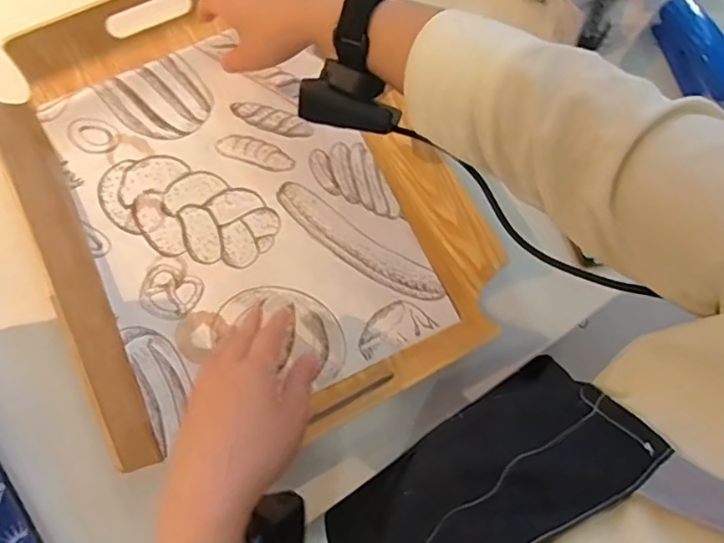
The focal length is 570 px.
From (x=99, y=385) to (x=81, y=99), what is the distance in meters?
0.26

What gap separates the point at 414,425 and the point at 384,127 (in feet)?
0.78

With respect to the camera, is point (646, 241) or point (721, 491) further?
point (646, 241)

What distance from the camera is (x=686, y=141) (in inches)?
10.22

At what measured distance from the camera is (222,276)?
0.49 meters

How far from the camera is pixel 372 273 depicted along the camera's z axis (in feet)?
1.62

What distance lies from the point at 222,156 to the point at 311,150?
0.263 ft

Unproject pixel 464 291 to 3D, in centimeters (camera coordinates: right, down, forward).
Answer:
(8.8, 1.7, 48.7)

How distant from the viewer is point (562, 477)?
0.860 feet

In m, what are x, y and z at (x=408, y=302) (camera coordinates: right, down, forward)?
(0.040, 0.026, 0.484)

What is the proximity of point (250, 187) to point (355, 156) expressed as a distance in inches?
3.88

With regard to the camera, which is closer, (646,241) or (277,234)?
(646,241)

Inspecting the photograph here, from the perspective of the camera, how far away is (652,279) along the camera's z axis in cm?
28.4

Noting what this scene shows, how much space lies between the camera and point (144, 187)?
0.52m

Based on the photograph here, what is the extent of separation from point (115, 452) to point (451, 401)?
25.6cm

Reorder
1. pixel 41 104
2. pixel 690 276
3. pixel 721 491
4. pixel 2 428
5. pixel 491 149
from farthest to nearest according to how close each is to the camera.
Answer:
pixel 41 104 > pixel 2 428 > pixel 491 149 > pixel 690 276 > pixel 721 491

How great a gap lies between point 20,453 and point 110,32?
1.235ft

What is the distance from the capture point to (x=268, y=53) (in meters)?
0.42

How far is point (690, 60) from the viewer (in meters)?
0.51

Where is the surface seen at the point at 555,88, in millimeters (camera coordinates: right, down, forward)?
(103, -97, 295)

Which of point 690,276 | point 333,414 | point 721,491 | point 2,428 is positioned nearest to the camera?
point 721,491

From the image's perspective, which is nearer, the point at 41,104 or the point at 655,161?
the point at 655,161

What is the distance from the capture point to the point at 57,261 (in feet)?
1.55
